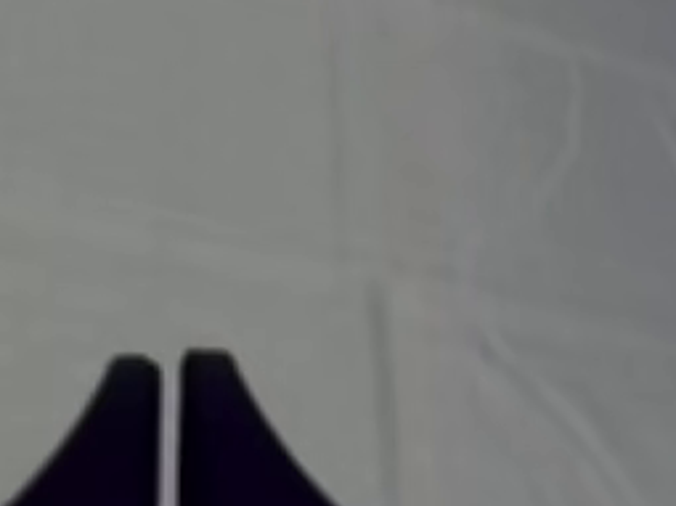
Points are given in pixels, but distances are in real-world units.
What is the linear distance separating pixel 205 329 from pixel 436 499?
0.296 feet

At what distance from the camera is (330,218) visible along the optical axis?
0.373 meters

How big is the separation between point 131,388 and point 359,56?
34.8cm

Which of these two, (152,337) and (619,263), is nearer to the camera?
(152,337)

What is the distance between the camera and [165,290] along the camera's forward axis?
1.072ft

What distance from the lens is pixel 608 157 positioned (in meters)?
0.454

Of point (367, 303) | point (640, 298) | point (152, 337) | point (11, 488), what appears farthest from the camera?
point (640, 298)

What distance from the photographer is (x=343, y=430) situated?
318mm

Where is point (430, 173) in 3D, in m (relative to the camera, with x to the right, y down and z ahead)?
(0.037, -0.031, 0.405)

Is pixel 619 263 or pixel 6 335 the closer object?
pixel 6 335

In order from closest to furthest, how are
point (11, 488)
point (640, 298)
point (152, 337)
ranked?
point (11, 488)
point (152, 337)
point (640, 298)

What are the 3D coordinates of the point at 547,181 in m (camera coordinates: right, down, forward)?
(0.089, -0.030, 0.430)

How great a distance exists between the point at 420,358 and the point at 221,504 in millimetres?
267

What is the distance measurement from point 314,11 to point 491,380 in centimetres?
18.7

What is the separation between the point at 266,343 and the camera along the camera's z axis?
329 millimetres

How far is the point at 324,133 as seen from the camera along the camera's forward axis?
0.399 m

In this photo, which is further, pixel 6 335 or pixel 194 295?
pixel 194 295

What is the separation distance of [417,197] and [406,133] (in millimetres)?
34

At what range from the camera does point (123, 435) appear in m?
0.092

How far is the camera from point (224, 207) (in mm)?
358

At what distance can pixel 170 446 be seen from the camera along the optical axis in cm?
11.0

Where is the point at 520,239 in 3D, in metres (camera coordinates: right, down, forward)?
(0.072, -0.005, 0.402)

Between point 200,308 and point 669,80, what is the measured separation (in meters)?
0.308
